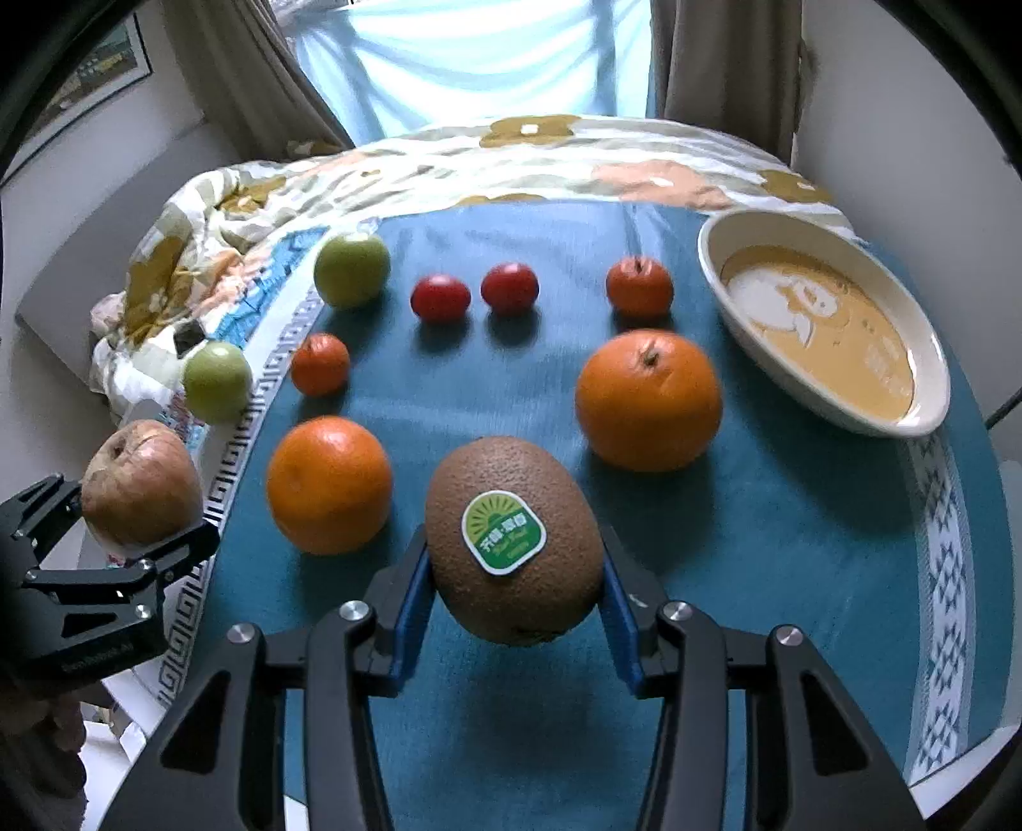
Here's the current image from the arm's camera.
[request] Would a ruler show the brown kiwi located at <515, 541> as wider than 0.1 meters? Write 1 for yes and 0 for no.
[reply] 0
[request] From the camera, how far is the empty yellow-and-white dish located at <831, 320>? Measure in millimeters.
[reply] 190 millimeters
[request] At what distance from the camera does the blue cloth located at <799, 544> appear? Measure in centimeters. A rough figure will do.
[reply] 14 centimeters
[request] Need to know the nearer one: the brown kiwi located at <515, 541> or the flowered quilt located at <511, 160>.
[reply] The brown kiwi
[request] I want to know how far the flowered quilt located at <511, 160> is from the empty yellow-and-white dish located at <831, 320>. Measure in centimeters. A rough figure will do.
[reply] 82 centimeters
